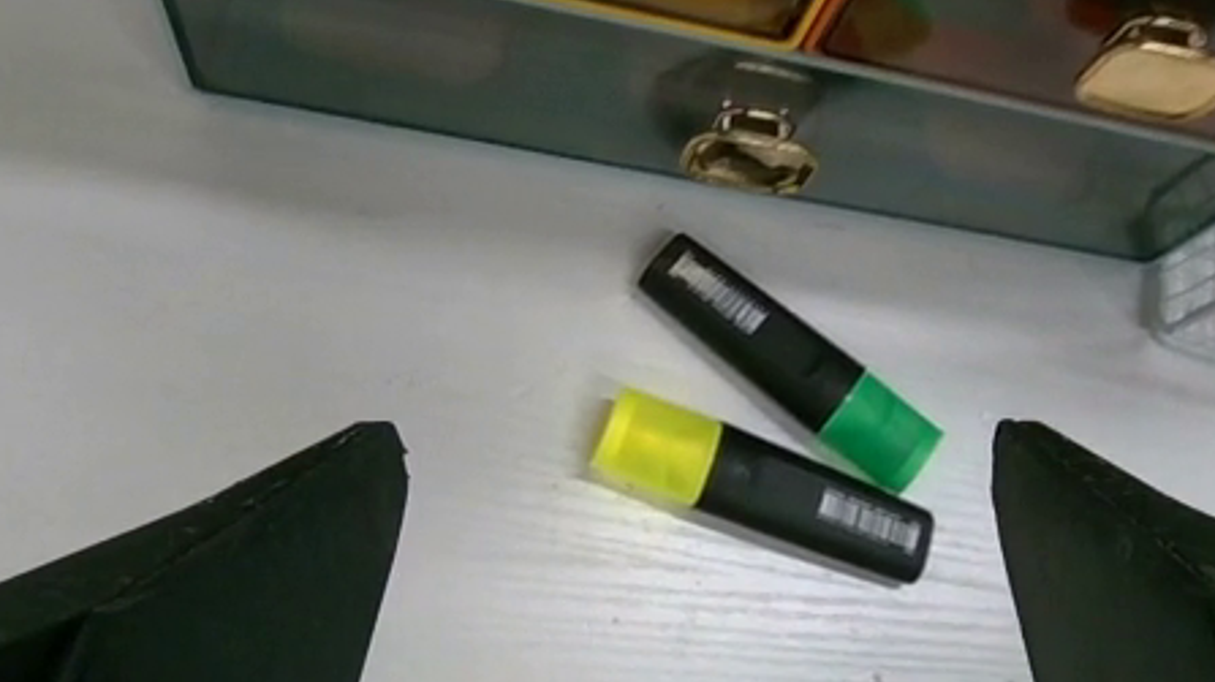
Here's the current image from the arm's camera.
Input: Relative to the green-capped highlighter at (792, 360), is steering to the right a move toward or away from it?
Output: toward
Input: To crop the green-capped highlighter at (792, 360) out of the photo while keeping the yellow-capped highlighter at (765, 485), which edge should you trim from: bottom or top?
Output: top
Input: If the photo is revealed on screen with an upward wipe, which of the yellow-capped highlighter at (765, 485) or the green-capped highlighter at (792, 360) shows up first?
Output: the yellow-capped highlighter
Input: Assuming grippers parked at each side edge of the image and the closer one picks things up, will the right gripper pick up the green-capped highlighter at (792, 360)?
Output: yes
